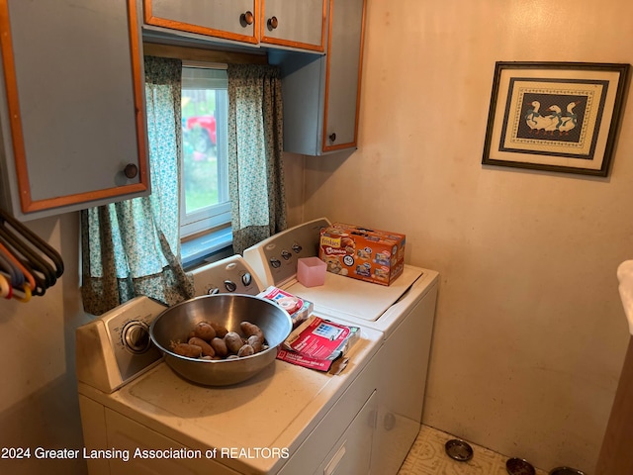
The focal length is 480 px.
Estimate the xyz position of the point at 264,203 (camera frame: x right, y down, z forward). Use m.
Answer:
(-0.22, -0.14, 2.01)

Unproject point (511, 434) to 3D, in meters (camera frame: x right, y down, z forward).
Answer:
(0.89, 0.90, 2.21)

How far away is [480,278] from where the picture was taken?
2.09 m

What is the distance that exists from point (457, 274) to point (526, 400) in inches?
24.9

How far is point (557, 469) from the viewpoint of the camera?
83.6 inches

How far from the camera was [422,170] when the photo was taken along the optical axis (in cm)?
209

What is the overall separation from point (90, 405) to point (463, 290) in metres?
1.53

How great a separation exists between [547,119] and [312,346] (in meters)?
1.21

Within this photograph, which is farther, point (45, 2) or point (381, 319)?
point (381, 319)

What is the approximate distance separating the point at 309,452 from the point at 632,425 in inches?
27.9

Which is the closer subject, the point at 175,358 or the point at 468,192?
the point at 175,358

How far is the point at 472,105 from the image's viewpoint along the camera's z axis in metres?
1.93

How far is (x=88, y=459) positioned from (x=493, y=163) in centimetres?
173

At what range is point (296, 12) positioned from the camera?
158 centimetres

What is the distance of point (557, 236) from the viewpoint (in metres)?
1.90

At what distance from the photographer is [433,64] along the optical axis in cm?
197

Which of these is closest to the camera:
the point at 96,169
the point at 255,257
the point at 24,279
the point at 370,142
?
the point at 24,279

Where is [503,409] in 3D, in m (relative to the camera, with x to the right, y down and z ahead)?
(0.85, 0.78, 2.20)

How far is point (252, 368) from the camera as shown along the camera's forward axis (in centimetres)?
125

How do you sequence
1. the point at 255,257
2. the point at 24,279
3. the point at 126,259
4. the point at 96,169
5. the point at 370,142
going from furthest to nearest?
the point at 370,142, the point at 255,257, the point at 126,259, the point at 96,169, the point at 24,279

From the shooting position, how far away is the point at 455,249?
2.11 m

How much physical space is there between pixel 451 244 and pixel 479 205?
215 millimetres

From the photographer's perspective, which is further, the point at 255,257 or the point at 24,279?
the point at 255,257
